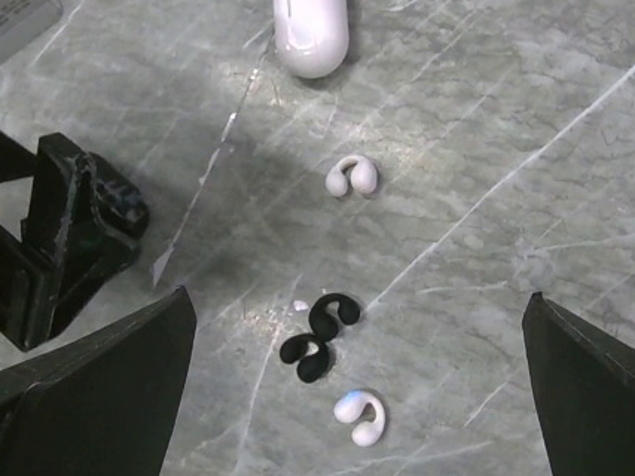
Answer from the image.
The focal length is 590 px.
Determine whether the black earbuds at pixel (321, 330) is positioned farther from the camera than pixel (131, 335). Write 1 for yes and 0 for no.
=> 1
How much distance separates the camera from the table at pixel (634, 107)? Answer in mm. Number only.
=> 276
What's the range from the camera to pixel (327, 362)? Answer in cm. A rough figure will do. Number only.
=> 31
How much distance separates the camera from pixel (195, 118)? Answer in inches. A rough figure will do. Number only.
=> 14
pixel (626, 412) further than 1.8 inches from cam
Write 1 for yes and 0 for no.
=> 1
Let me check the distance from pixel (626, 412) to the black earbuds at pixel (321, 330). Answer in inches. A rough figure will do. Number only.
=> 9
